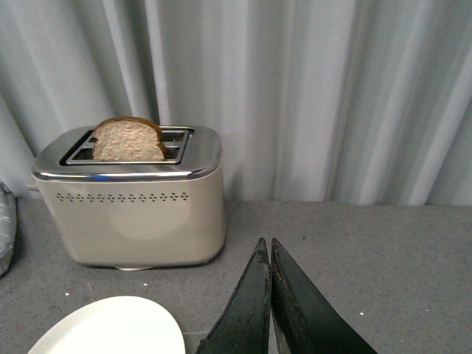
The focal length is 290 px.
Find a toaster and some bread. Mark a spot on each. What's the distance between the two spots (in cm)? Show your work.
Toaster: at (140, 214), depth: about 39.0 cm
Bread: at (125, 138), depth: about 39.6 cm
Gap across the image: about 10.4 cm
Depth gap = 39.6 - 39.0 = 0.6 cm
Straight-line distance = sqrt(gap across the image^2 + depth gap^2) = sqrt(10.4^2 + 0.6^2) = 10.4 cm
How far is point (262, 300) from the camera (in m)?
0.071
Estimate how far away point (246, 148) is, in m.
0.565
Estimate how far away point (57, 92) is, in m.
0.492
